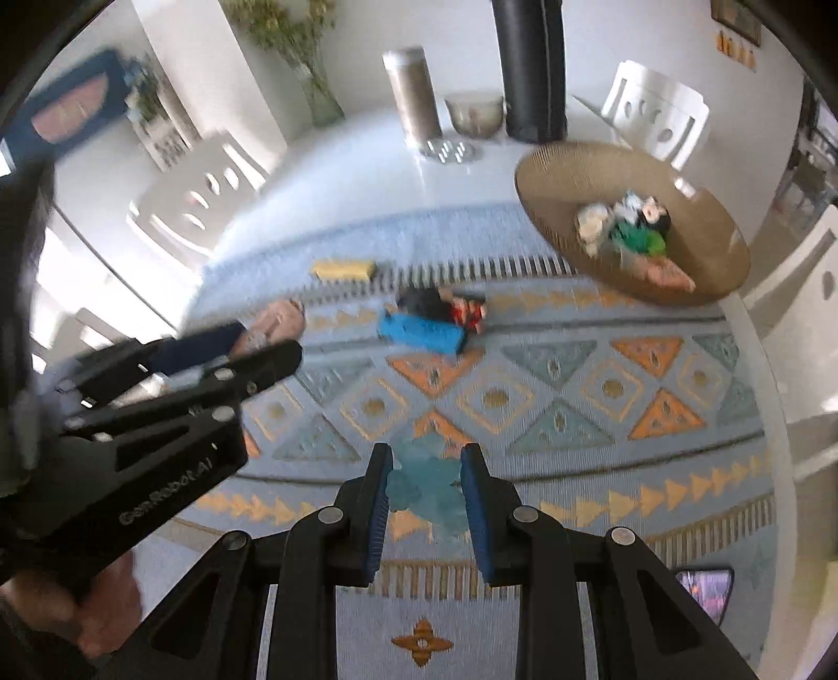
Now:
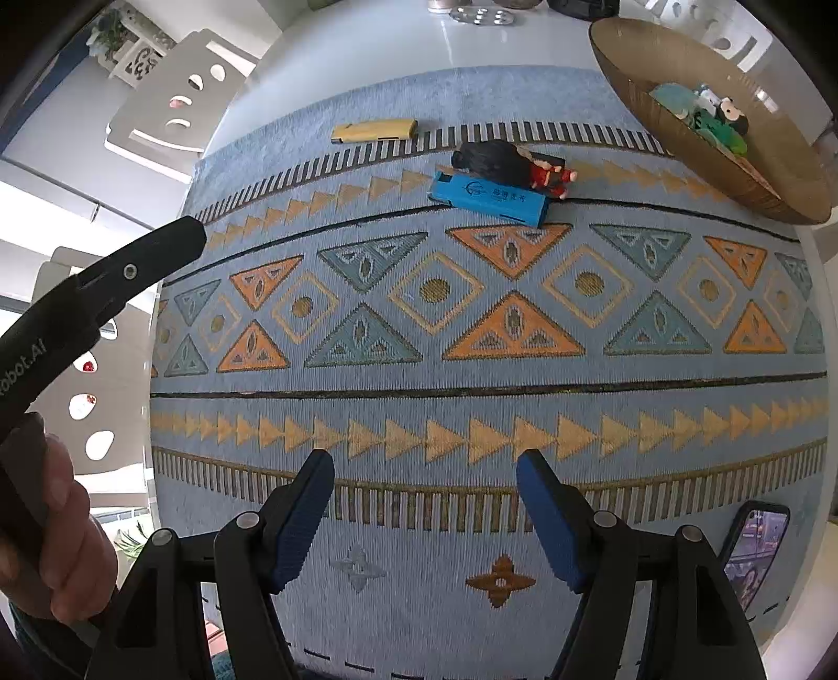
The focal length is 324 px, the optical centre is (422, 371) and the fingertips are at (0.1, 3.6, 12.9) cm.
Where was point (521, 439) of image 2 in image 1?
[435, 523]
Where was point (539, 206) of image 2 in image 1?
[458, 339]
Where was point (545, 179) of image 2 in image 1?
[462, 318]
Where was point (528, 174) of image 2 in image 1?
[449, 315]
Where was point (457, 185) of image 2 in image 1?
[397, 323]
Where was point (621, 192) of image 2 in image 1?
[534, 316]
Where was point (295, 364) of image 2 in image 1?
[266, 456]
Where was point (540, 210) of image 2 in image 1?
[459, 342]
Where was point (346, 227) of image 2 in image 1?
[314, 351]
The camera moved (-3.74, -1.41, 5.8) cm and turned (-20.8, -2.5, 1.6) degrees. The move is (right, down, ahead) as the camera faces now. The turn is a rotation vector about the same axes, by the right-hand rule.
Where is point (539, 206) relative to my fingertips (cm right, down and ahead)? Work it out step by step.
Match in image 1: (458, 339)
Lens distortion: too large to triangulate
Depth ~ 17.8 cm
Right of the camera ~ 7.5 cm
Down from the camera ~ -10.6 cm
From the fingertips = (right, down, depth) - fingertips = (7.5, -10.6, 17.8) - (0.1, 3.6, 12.9) = (7.4, -14.2, 4.9) cm
Between the fingers? no
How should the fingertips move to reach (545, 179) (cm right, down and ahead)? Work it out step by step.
Match in image 1: (462, 318)
Lens distortion: too large to triangulate
Depth ~ 16.9 cm
Right of the camera ~ 7.8 cm
Down from the camera ~ -12.2 cm
From the fingertips = (right, down, depth) - fingertips = (7.8, -12.2, 16.9) - (0.1, 3.6, 12.9) = (7.7, -15.8, 4.0) cm
Between the fingers? no
